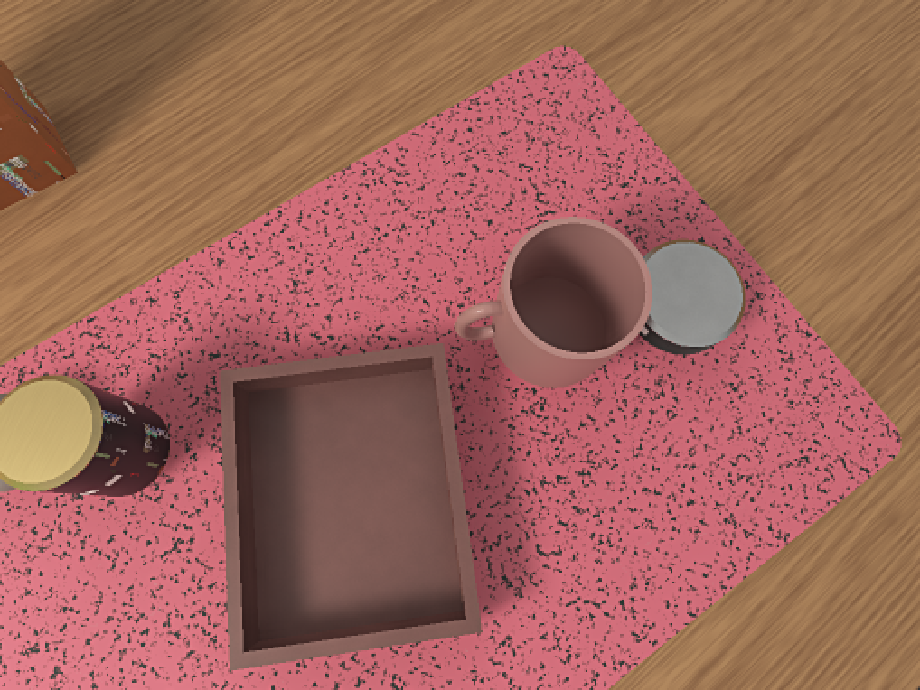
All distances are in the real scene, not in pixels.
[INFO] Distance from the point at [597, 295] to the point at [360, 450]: 21 centimeters
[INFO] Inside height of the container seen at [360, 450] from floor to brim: 4 centimeters
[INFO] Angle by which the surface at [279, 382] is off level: 86 deg
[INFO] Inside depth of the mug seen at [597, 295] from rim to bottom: 11 centimeters
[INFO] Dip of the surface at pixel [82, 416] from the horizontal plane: 1 deg
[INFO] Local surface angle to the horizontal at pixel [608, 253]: 90 deg
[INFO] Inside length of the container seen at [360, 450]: 17 centimeters
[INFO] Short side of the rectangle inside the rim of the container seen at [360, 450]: 14 centimeters
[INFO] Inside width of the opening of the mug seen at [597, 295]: 9 centimeters
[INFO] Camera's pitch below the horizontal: 77 deg
